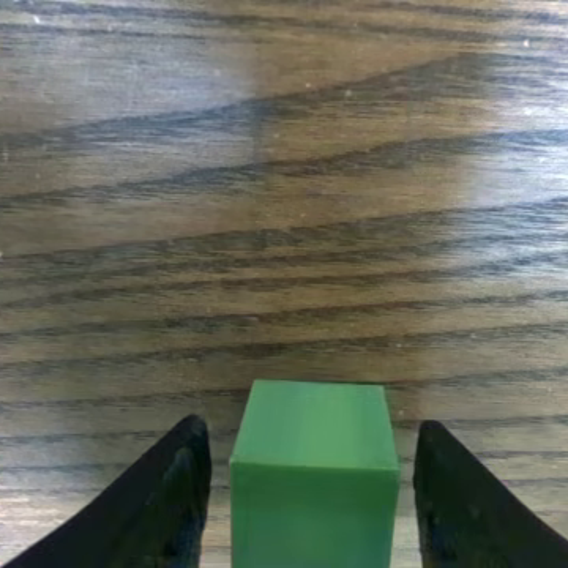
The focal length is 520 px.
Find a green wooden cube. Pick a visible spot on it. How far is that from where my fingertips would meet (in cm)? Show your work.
Where the fingertips would meet: pixel (305, 448), depth ≈ 9.9 cm
Green wooden cube: pixel (314, 455), depth ≈ 7.9 cm
Forward = object depth - fingertip depth = 7.9 - 9.9 = -2.0 cm
Right of the fingertips ≈ 0.1 cm
Down from the fingertips ≈ -0.5 cm
Total distance = √(forward² + right² + down²) = √((-2.0)² + 0.1² + (-0.5)²) = 2.1 cm
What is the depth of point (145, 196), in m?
0.092
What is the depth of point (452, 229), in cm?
9.2
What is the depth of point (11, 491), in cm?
11.1
